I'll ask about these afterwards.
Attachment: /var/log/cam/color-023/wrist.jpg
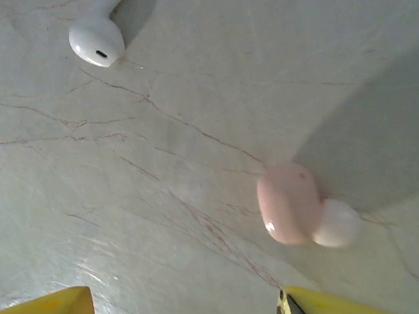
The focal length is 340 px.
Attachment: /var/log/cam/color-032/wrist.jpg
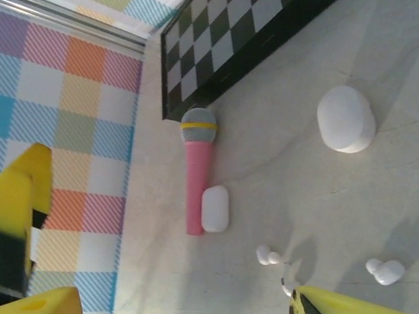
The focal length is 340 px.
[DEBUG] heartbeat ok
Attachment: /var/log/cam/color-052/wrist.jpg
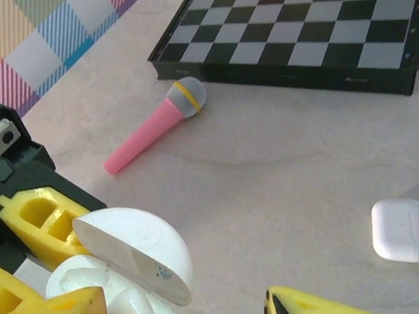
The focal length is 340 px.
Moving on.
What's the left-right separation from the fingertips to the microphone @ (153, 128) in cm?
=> 3.9 left
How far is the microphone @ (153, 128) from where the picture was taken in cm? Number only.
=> 46.8
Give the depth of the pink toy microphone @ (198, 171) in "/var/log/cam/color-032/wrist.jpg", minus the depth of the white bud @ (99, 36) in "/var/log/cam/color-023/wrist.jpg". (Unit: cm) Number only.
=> 36.9
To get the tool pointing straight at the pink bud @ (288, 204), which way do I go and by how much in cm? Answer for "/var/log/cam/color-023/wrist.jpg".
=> 2.9 right / 2.4 up
